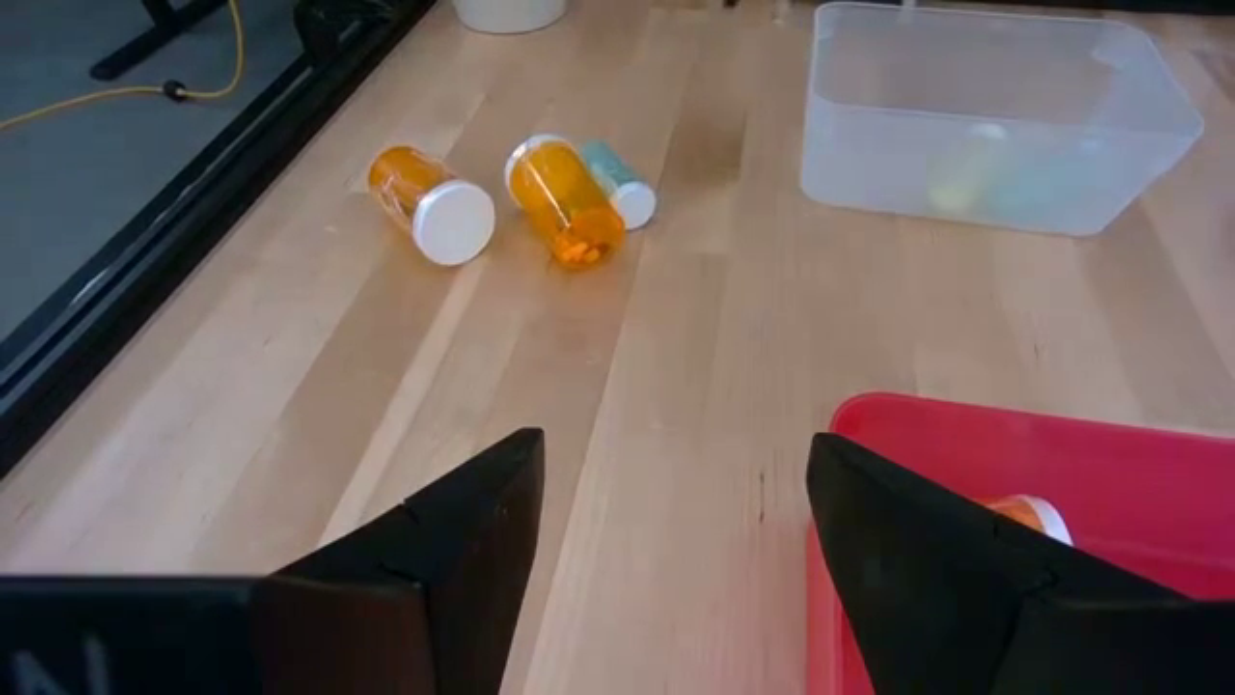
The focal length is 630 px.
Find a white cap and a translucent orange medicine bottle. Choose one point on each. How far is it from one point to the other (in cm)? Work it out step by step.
White cap: pixel (452, 221), depth ≈ 32.5 cm
Translucent orange medicine bottle: pixel (560, 195), depth ≈ 33.0 cm
Gap across the image ≈ 5.8 cm
Depth gap = 33.0 - 32.5 = 0.5 cm
Total distance = √(gap across the image² + depth gap²) = √(5.8² + 0.5²) = 5.8 cm
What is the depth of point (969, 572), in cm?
6.4
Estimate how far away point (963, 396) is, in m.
0.286
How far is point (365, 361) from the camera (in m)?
0.300
